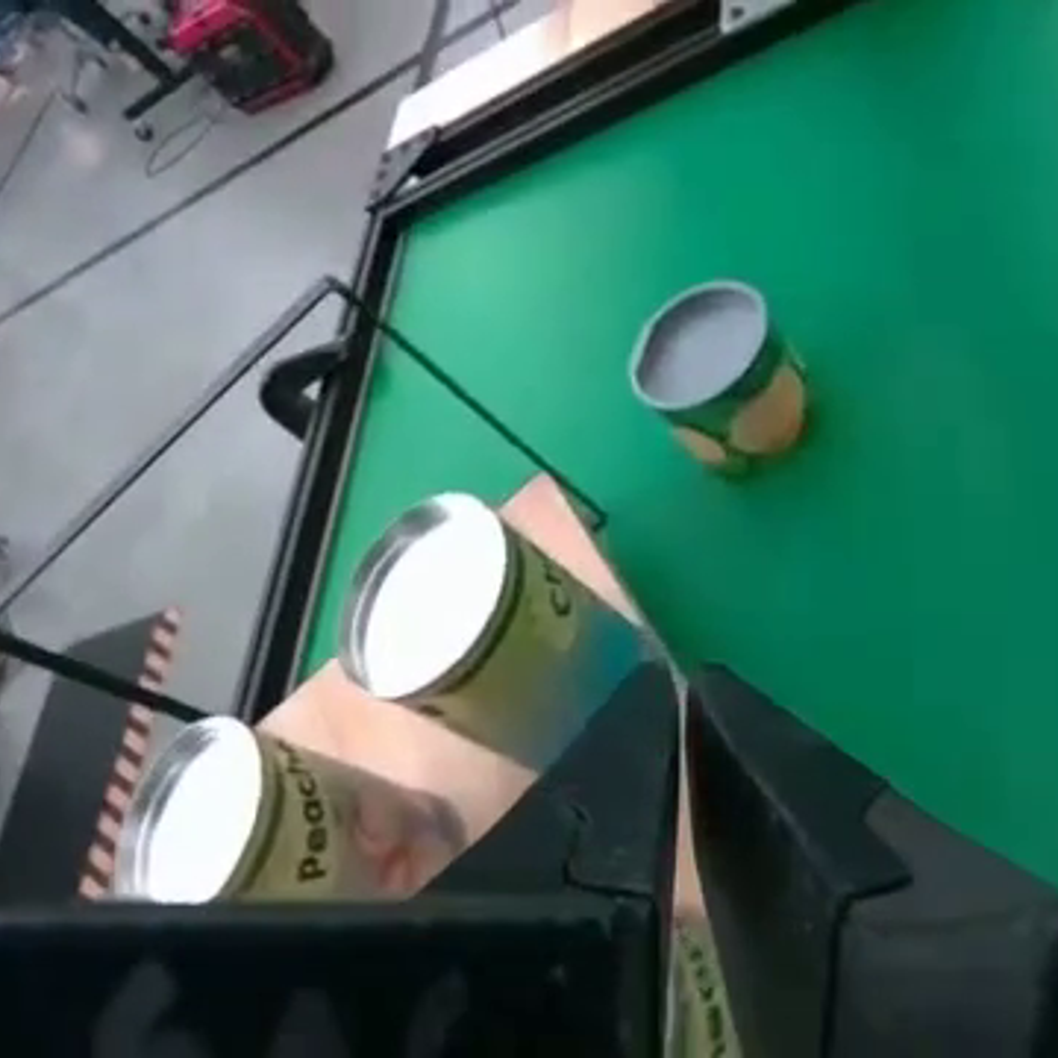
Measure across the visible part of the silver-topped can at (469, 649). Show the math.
Actual size ~ 5.8 cm
Edges: (421, 710), (545, 557)
Apparent size = sqrt((545 - 421)**2 + (710 - 557)**2) = 197 px
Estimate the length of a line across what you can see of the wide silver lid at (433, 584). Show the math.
Actual size ~ 6.5 cm
Edges: (357, 683), (490, 511)
Apparent size = sqrt((490 - 357)**2 + (683 - 511)**2) = 217 px
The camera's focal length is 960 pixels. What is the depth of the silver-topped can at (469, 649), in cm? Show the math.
Distance from the camera = focal length * actual size / apparent size = 960 * 5.8 / 197 = 28.3 cm
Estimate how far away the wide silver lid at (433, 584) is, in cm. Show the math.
Distance from the camera = focal length * actual size / apparent size = 960 * 6.5 / 217 = 28.8 cm
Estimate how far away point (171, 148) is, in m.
3.836
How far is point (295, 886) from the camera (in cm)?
29.5
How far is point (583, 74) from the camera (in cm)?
64.3
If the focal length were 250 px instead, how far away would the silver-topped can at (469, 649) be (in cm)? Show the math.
Distance from the camera = focal length * actual size / apparent size = 250 * 5.8 / 197 = 7.4 cm
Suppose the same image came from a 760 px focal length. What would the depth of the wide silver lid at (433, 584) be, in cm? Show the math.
Distance from the camera = focal length * actual size / apparent size = 760 * 6.5 / 217 = 22.8 cm
